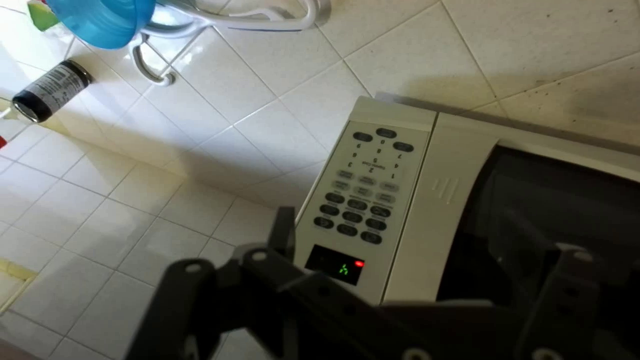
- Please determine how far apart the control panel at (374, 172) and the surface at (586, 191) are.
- They're about 0.172 m apart.
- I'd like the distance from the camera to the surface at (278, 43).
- Roughly 0.380 m from the viewpoint.
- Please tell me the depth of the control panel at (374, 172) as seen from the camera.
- The control panel at (374, 172) sits about 0.302 m away.
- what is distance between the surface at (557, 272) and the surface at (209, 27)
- I'd say 0.400 m.
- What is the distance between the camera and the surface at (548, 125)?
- The depth is 0.339 m.
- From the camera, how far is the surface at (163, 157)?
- Depth: 0.675 m.
